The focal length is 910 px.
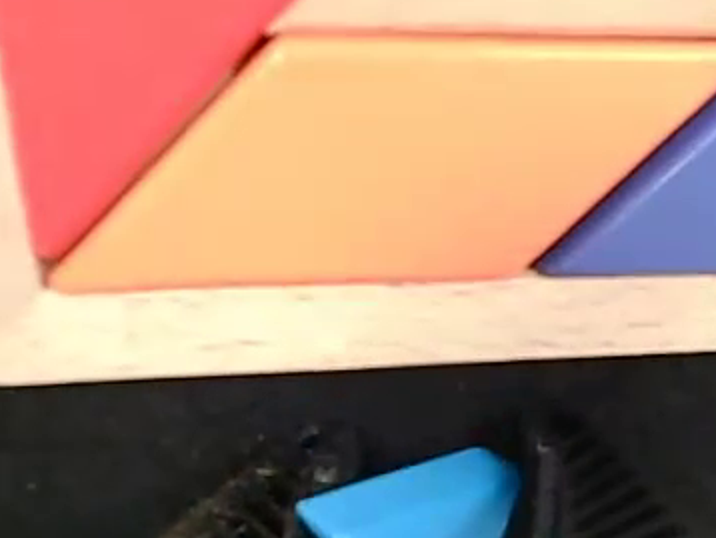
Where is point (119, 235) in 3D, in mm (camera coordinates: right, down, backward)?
(-24, -3, -96)

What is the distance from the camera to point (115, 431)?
0.113 metres

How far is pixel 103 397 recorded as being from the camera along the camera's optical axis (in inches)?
4.38

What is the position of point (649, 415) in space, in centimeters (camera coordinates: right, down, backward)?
(4.0, 2.0, -12.1)

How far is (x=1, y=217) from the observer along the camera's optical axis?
9.4 cm

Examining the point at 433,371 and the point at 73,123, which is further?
the point at 433,371

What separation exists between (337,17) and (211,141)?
1.7 cm

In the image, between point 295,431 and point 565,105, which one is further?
point 295,431

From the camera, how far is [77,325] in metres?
0.100

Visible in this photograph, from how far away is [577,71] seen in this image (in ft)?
0.307

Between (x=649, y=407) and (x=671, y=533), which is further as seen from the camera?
(x=649, y=407)

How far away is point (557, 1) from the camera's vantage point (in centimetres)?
9.2

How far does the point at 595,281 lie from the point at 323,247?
3.2 centimetres

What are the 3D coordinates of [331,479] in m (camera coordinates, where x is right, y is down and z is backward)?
(-0.003, 0.026, -0.111)

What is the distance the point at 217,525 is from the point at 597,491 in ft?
0.146

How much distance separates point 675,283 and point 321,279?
4.2cm

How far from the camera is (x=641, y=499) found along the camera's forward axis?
0.103 m

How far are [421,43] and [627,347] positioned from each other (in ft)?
0.144

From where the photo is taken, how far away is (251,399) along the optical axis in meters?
0.114

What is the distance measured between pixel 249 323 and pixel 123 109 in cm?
2.6

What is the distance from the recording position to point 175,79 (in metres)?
0.091
